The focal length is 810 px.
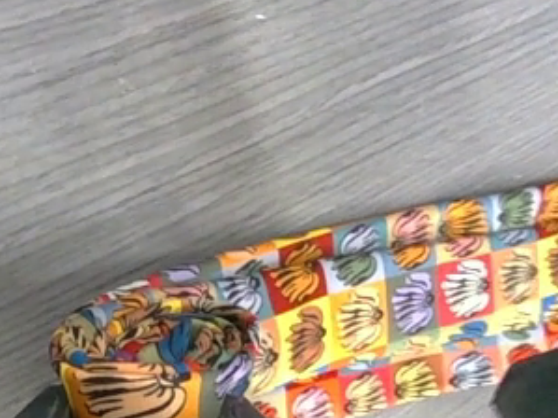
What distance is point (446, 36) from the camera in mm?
271

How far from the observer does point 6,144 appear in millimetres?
181

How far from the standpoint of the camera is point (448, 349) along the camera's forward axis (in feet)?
0.863

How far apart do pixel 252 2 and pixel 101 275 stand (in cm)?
8.4

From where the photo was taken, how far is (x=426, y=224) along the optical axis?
0.261m

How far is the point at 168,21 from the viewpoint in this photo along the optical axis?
20.7 centimetres

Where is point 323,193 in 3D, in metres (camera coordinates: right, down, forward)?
(0.012, -0.004, 0.242)

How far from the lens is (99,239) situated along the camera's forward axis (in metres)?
0.196

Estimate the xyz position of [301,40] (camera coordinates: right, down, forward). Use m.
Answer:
(0.005, -0.046, 0.234)

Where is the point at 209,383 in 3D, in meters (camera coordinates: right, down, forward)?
(-0.011, 0.027, 0.125)

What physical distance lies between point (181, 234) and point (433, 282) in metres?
0.087

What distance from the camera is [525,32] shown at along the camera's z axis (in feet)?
0.967

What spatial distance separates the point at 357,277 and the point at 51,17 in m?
0.112

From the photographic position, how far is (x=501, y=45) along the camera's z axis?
11.33 inches

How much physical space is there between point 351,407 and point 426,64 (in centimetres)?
10.9

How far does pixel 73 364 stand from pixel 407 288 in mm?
144

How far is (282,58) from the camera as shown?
230mm

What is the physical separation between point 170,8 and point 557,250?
0.157 meters
